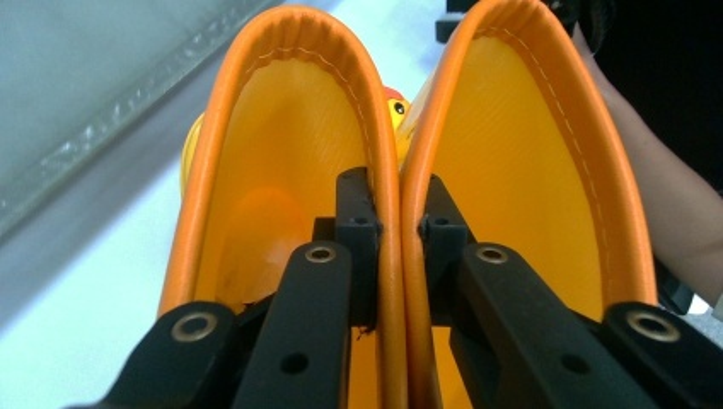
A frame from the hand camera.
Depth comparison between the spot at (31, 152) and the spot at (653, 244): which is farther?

The spot at (653, 244), it's more distant.

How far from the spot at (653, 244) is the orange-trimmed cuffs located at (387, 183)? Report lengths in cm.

They're about 52.6 centimeters apart.

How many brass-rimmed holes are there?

There are four brass-rimmed holes.

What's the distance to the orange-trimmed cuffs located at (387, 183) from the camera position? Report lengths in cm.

Around 9.6 centimeters.

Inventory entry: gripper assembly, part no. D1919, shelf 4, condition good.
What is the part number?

The part number is D1919.

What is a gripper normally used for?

It is used for grasping and holding objects.

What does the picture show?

A close view of a gripper with orange, stitched-edge jaws on black arms, with a yellow toy-like object partly hidden behind them and a person's arm at the right.

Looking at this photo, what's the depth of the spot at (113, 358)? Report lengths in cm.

That's 26.2 centimeters.

